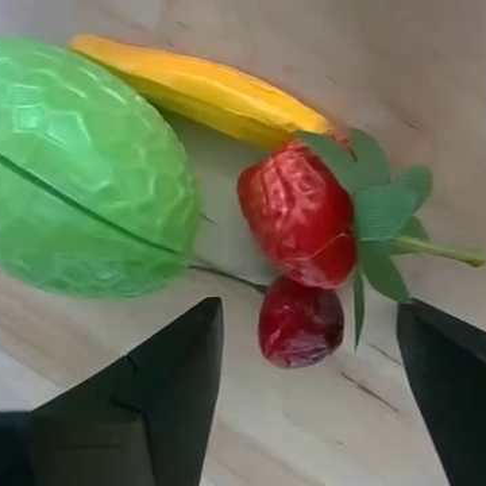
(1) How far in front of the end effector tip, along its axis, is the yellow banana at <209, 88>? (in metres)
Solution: Roughly 0.008 metres ahead of the tips.
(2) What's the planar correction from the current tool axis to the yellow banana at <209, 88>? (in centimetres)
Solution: The alignment correction needed for the yellow banana at <209, 88> in the gripper's own frame is 2.6 centimetres left and 5.3 centimetres up.
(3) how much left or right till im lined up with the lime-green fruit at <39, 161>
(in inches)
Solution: 2.1 inches left to line up with the lime-green fruit at <39, 161>.
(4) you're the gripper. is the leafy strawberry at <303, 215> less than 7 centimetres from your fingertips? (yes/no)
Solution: Yes.
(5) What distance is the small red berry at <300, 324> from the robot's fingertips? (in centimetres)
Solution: It's 1.2 centimetres.
